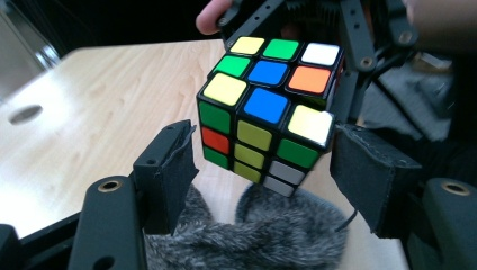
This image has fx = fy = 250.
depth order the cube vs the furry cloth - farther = the furry cloth
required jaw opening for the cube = 5.9 cm
